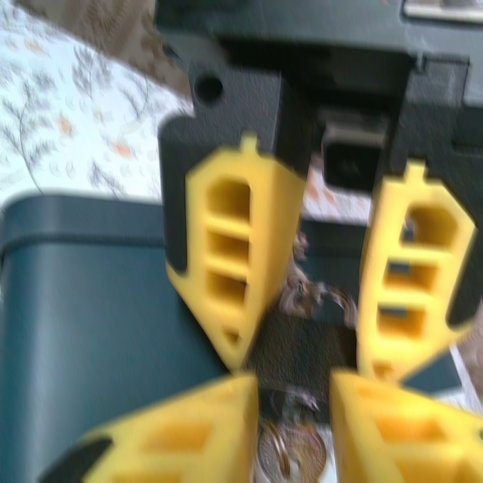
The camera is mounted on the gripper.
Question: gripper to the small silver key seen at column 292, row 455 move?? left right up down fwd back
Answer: Left by 0.1cm / down by 1.9cm / back by 0.3cm.

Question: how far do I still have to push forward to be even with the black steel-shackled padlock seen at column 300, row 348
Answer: 1.1cm.

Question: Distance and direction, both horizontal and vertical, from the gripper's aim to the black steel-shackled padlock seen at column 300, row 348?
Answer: Right by 0.1cm / up by 0.3cm.

